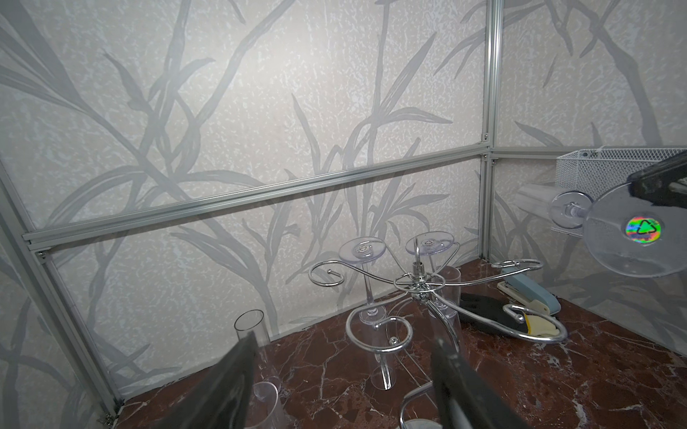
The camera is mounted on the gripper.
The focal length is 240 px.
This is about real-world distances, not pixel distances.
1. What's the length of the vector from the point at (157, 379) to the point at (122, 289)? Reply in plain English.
The estimated distance from the point at (122, 289) to the point at (157, 379) is 24.2 cm.
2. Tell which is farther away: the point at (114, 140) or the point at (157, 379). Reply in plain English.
Given the point at (114, 140) and the point at (157, 379), the farther one from the lens is the point at (157, 379).
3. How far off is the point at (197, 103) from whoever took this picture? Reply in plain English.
The camera is separated from the point at (197, 103) by 52.8 cm.
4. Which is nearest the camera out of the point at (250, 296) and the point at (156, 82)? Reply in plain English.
In the depth comparison of the point at (250, 296) and the point at (156, 82), the closer one is the point at (156, 82).
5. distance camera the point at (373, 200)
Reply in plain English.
The camera sees the point at (373, 200) at a depth of 74.7 cm.
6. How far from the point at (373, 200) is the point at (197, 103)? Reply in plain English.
The Euclidean distance from the point at (197, 103) to the point at (373, 200) measures 50.5 cm.
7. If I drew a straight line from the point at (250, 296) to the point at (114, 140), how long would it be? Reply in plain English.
The 3D distance between the point at (250, 296) and the point at (114, 140) comes to 44.8 cm.
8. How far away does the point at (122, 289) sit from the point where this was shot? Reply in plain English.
From where the picture was taken, the point at (122, 289) is about 54.9 cm away.
